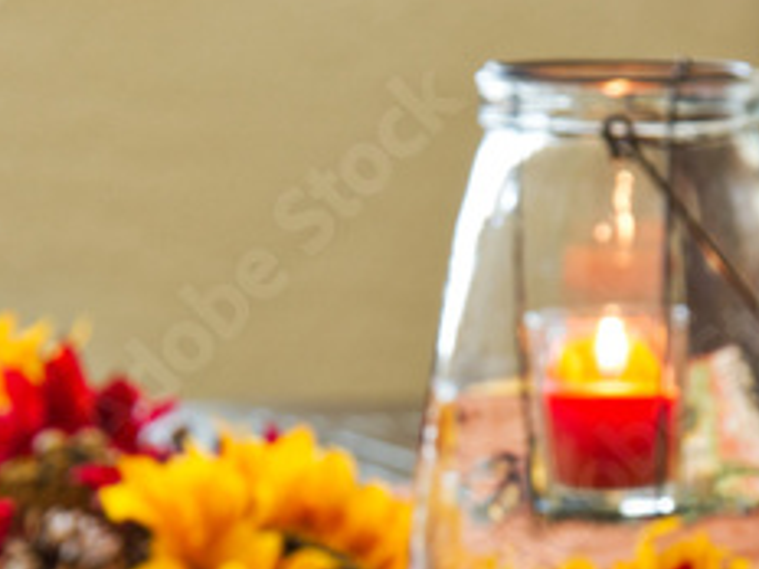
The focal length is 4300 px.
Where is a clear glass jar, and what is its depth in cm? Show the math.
Pixel: (616, 338)
Opposite edges: (610, 567), (623, 63)
Span in the image = √((623 - 610)² + (567 - 63)²) = 504 px
True span ≈ 17.6 cm
Depth = focal length · true span / span in the image = 4300 · 17.6 / 504 = 150.2 cm
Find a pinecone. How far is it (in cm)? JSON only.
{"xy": [60, 564], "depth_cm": 180.4}
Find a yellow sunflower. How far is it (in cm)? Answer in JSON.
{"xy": [266, 547], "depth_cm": 172.5}
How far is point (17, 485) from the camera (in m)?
1.861
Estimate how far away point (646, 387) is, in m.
1.504
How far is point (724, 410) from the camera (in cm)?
150.7
